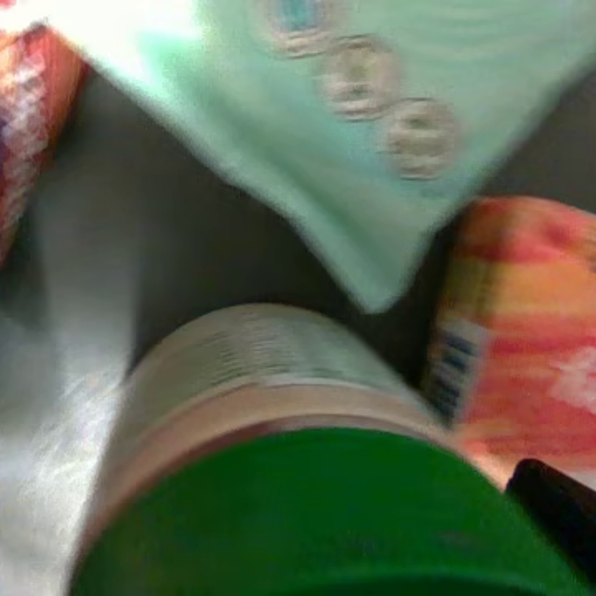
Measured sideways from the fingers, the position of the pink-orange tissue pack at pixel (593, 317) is 6.7 cm to the right.
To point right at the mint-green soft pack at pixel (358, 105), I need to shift 2.1 cm to the right and 6.1 cm up.
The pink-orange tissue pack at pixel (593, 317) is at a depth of 10.1 cm.
